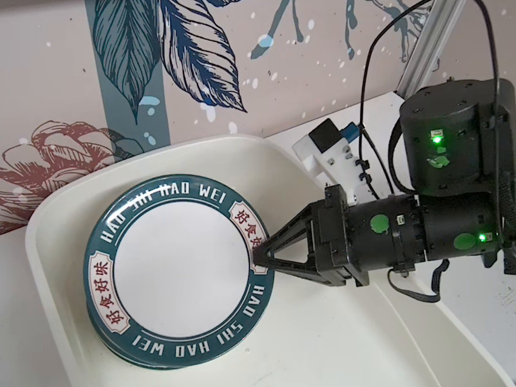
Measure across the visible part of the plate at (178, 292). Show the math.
True size ≈ 18.7 cm
Opposite edges: (161, 177), (192, 364)
Apparent size = √((192 - 161)² + (364 - 177)²) = 190 px
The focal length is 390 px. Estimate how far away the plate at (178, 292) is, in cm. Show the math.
Depth = focal length · true size / apparent size = 390 · 18.7 / 190 = 38.4 cm
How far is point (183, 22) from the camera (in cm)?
47.8
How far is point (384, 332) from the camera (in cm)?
44.5
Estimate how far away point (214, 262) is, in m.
0.422
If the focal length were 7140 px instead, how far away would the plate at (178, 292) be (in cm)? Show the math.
Depth = focal length · true size / apparent size = 7140 · 18.7 / 190 = 702.7 cm
